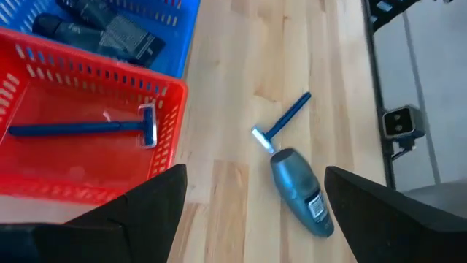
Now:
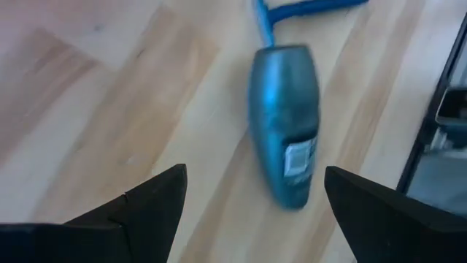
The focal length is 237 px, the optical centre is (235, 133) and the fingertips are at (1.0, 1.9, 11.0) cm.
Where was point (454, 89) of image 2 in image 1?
[387, 113]
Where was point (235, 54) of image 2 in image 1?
[257, 163]
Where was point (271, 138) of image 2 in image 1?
[299, 203]
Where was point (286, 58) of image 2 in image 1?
[286, 161]
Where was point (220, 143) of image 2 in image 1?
[271, 217]
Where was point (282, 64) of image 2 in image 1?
[285, 165]
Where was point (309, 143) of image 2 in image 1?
[318, 195]
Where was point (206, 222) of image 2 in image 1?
out of view
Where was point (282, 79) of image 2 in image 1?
[290, 172]
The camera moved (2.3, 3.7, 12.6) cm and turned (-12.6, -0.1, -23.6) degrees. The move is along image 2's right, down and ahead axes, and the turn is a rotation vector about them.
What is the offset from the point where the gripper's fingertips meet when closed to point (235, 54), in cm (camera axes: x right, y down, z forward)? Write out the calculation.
In image 1: (257, 163)
Lens distortion: small
With the camera's turn undone = (257, 163) rotated by (12.6, 0.1, 23.6) degrees = (254, 118)
Disparity in y = 118 - 54 = 64 px
Pixels from centre = 118 - 133 = -15 px
Depth = (focal length * move down - pixels from centre * move ahead) / disparity = (237 * 3.7 - (-15) * 12.6) / 64 = (876.9 - (-189)) / 64 = 1065.9 / 64 = 16.7 cm
Right of the camera = (x - centre x) * depth / focal length = (235 - 235) * 16.7 / 237 = 0.0 cm
Down from the camera = (y - centre y) * depth / focal length = (54 - 133) * 16.7 / 237 = -5.6 cm
From the fingertips = (right, down, depth) - fingertips = (0.0, -5.6, 16.7) - (1.0, 1.9, 11.0) = (-1.0, -7.5, 5.7) cm
Between the fingers? no
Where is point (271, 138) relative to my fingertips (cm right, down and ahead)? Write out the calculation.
In image 1: (299, 203)
Lens distortion: small
With the camera's turn undone = (299, 203) rotated by (12.6, 0.1, 23.6) degrees = (275, 169)
Disparity in y = 169 - 138 = 31 px
Pixels from centre = 169 - 133 = 36 px
Depth = (focal length * move down - pixels from centre * move ahead) / disparity = (237 * 3.7 - 36 * 12.6) / 31 = (876.9 - 453.6) / 31 = 423.3 / 31 = 13.7 cm
Right of the camera = (x - centre x) * depth / focal length = (271 - 235) * 13.7 / 237 = 2.1 cm
Down from the camera = (y - centre y) * depth / focal length = (138 - 133) * 13.7 / 237 = 0.3 cm
From the fingertips = (right, down, depth) - fingertips = (2.1, 0.3, 13.7) - (1.0, 1.9, 11.0) = (1.1, -1.6, 2.7) cm
Between the fingers? no
